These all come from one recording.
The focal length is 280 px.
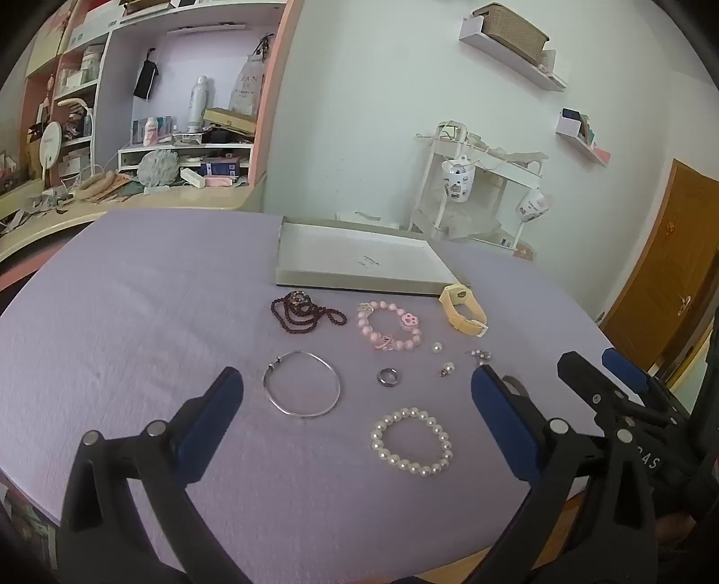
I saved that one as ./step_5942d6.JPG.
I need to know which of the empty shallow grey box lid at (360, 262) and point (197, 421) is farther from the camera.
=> the empty shallow grey box lid at (360, 262)
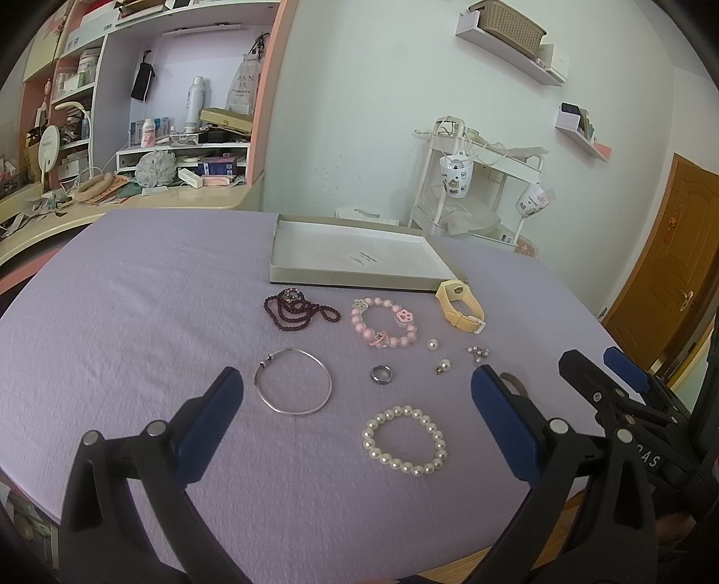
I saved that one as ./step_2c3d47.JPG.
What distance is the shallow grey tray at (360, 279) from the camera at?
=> 359 millimeters
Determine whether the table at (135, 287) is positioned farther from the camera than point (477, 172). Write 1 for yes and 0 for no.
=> 0
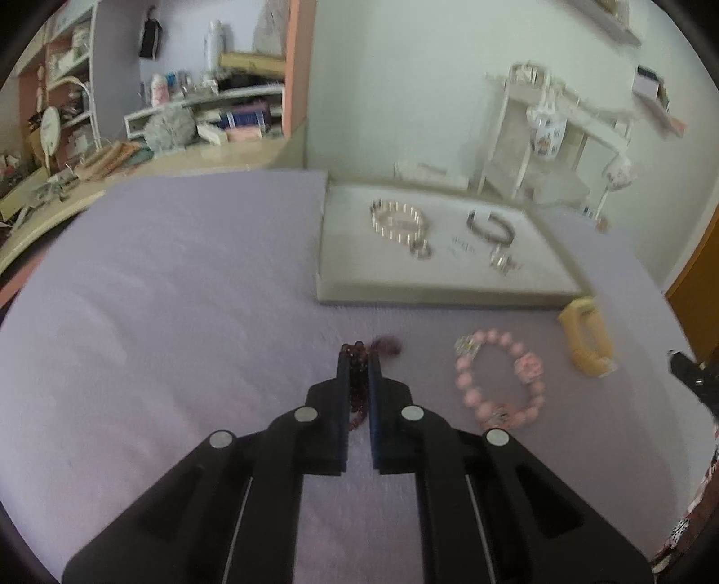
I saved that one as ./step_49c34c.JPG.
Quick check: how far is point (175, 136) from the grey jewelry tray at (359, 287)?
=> 608 millimeters
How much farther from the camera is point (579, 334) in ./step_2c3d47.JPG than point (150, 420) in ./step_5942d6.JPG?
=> 255 millimeters
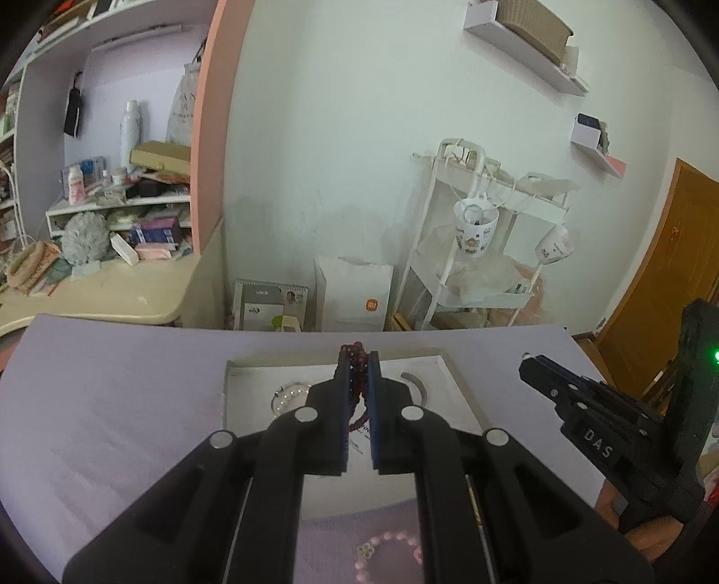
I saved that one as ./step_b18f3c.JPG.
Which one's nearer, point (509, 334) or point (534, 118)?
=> point (509, 334)
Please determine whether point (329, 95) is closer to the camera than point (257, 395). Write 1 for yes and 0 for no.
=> 0
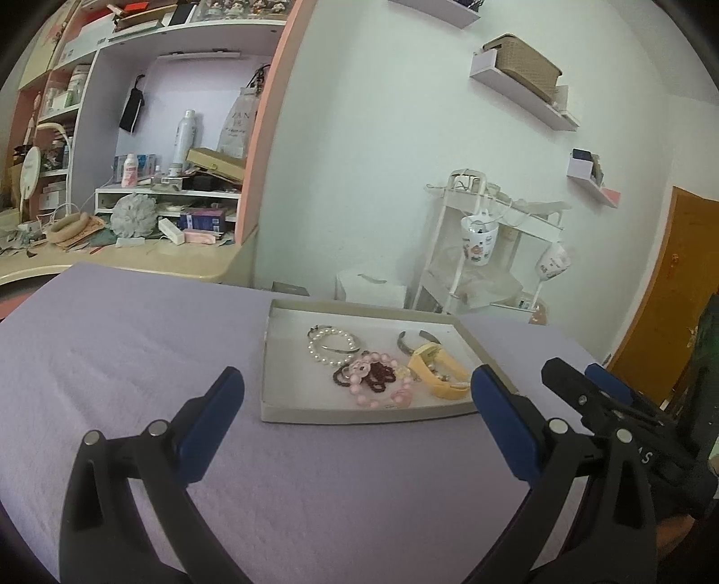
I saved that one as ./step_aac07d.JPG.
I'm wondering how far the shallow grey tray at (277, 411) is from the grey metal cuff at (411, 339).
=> 237 millimeters
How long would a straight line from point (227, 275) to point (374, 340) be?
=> 317 millimeters
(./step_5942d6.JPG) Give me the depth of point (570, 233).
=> 1282 millimeters
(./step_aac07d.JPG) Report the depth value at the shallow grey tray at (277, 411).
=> 206 millimeters
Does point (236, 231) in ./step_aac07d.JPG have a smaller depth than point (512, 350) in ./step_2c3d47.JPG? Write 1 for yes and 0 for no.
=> 0
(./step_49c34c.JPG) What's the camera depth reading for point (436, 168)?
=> 825 millimeters
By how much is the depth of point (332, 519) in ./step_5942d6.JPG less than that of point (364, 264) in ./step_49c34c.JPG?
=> 100 millimeters
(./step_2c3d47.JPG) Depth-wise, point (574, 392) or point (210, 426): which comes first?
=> point (210, 426)
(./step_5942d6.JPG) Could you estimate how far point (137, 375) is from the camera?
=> 183 millimeters
